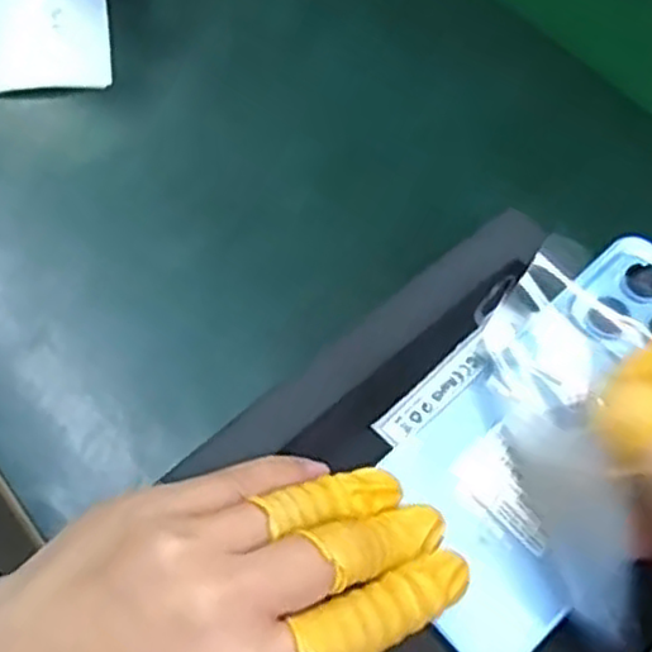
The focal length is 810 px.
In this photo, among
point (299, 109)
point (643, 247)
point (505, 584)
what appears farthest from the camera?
point (299, 109)

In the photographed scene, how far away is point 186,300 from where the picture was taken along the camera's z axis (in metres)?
0.382

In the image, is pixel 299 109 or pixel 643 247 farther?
pixel 299 109

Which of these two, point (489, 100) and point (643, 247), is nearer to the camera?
point (643, 247)

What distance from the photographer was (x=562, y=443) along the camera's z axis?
319 mm

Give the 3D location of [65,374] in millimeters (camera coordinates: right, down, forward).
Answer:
(-119, 22, 361)

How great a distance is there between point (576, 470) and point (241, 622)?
138 mm

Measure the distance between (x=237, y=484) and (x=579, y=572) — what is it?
0.398 feet

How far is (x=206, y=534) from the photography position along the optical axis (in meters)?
0.255

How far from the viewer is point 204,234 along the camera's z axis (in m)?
0.399

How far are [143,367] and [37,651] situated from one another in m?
0.151

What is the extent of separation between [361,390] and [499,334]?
0.059 m

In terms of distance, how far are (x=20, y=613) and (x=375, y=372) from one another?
0.153 m

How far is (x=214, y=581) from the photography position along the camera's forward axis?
24.5cm

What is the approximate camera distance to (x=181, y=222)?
0.400m

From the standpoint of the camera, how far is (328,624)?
0.259 m

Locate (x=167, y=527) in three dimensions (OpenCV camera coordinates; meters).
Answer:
(-0.050, 0.063, 0.256)

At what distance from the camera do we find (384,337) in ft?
1.077

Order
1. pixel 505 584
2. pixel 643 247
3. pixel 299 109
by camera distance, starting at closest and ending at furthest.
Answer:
1. pixel 505 584
2. pixel 643 247
3. pixel 299 109

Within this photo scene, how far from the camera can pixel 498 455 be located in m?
0.321

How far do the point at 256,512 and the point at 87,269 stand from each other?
0.171 m

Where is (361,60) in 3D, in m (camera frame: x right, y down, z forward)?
(0.019, -0.149, 0.453)

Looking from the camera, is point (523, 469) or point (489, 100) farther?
point (489, 100)
